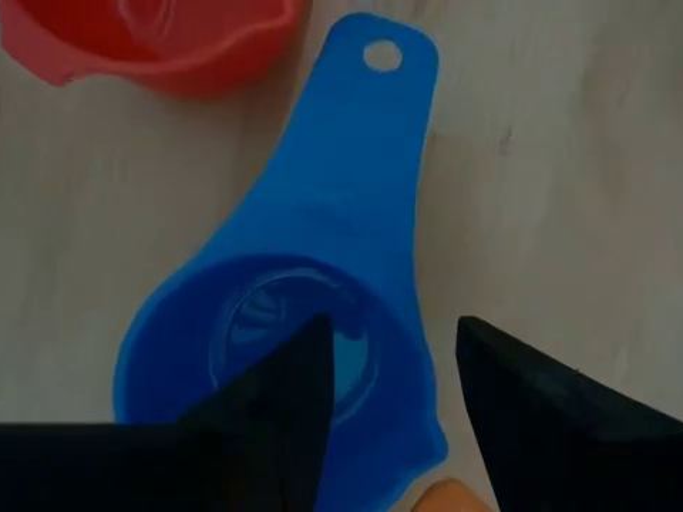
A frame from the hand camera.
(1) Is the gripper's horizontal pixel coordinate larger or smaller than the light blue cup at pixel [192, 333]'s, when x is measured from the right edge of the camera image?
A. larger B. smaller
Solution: B. smaller
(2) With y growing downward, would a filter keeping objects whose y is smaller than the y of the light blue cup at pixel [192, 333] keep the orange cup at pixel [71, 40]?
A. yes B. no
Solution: A. yes
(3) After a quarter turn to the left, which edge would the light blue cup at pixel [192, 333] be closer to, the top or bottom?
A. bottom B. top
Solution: A. bottom
